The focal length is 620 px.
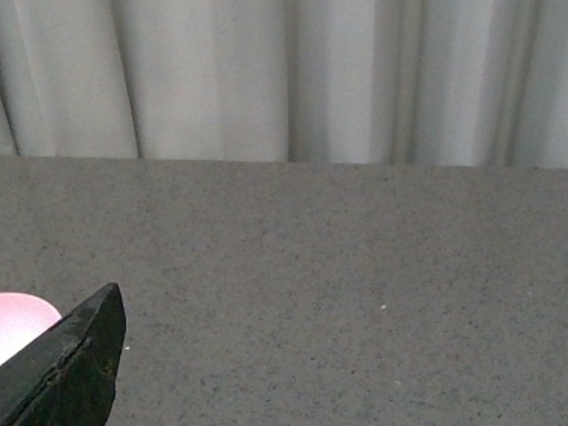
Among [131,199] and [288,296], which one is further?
[131,199]

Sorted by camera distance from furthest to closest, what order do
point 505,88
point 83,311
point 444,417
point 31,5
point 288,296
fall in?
point 505,88, point 31,5, point 288,296, point 444,417, point 83,311

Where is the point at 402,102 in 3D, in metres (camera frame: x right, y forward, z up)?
(0.136, 0.689, 0.127)

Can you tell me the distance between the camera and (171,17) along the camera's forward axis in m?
0.618

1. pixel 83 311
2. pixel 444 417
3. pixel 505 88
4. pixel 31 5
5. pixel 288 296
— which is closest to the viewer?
pixel 83 311

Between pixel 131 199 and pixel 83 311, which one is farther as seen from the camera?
pixel 131 199

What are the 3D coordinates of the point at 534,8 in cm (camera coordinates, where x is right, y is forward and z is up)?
(26.7, 62.3, 21.8)

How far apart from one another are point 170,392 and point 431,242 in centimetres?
27.3

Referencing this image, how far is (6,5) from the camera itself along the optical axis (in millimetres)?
628

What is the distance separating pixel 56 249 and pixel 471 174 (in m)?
0.440

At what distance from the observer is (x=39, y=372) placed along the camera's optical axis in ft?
0.259

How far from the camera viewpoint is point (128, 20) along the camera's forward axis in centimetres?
63.3

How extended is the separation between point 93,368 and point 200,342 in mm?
404

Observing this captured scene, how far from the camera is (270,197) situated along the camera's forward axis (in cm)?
64.8

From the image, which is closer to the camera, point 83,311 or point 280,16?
point 83,311

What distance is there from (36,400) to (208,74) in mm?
603

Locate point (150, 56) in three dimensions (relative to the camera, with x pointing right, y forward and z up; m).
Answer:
(-0.143, 0.651, 0.168)

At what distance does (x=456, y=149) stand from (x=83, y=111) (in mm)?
425

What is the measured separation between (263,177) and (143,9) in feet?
0.712

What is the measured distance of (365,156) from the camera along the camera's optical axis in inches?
27.68

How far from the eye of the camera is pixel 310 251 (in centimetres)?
57.0

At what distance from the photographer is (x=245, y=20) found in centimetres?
61.1

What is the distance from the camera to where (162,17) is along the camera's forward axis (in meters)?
0.621
